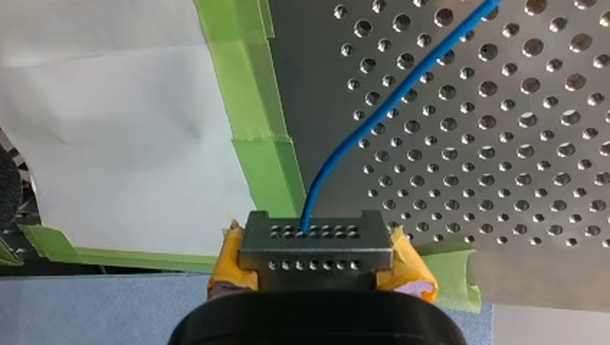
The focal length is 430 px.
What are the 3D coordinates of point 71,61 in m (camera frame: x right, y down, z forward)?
(-0.164, -0.086, 0.303)

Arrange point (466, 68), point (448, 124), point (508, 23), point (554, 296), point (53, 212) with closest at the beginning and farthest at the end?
point (508, 23) → point (466, 68) → point (448, 124) → point (554, 296) → point (53, 212)

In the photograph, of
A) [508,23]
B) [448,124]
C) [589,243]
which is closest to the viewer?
[508,23]

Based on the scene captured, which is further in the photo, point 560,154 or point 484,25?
point 560,154

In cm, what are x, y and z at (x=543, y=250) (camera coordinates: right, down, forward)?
(15.7, 4.4, 28.9)

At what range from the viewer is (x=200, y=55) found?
0.874 feet

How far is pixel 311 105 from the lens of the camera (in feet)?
0.875

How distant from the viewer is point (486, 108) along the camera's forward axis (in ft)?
0.779

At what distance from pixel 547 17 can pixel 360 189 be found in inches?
5.74

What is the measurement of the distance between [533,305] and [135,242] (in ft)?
1.149

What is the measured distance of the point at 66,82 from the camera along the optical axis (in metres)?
0.317

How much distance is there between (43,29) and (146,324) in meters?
0.303

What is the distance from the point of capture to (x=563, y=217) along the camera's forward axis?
10.56 inches

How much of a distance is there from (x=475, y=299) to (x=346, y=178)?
0.458ft

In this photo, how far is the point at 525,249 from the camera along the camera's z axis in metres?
0.292

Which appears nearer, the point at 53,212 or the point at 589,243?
the point at 589,243

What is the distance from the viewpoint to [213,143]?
1.012ft

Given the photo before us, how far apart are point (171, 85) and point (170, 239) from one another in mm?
167

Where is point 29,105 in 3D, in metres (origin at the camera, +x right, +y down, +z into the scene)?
(-0.225, -0.064, 0.353)

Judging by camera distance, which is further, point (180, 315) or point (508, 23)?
point (180, 315)

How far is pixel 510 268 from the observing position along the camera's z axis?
1.005 feet

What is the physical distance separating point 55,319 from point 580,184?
0.508 m

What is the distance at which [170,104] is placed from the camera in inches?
11.73
